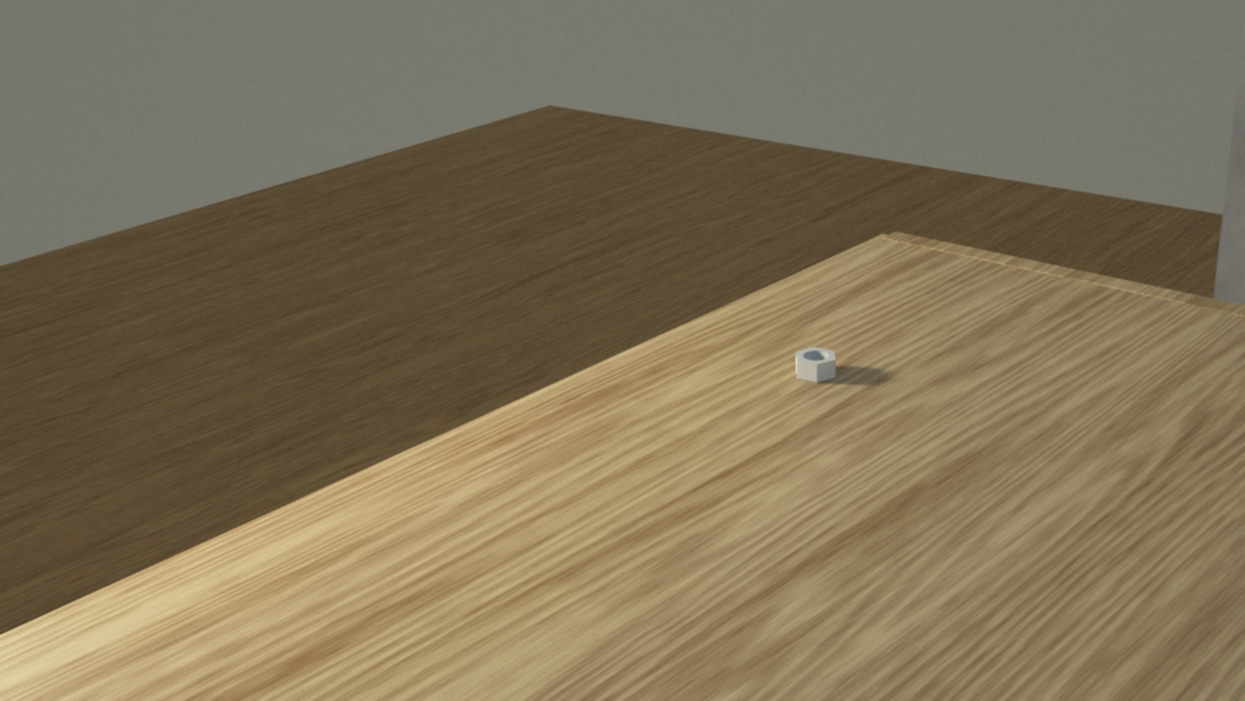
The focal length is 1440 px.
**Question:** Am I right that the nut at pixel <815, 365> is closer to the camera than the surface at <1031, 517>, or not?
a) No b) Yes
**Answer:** a) No

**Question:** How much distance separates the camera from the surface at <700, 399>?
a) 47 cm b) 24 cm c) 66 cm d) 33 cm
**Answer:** a) 47 cm

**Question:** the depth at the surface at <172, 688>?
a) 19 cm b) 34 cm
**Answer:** b) 34 cm

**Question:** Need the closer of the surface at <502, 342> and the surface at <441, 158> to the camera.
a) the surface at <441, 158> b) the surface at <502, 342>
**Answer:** b) the surface at <502, 342>

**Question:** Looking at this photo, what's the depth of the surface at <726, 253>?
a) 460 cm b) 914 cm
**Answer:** a) 460 cm

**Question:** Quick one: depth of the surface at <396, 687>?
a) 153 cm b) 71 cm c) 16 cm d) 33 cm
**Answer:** d) 33 cm

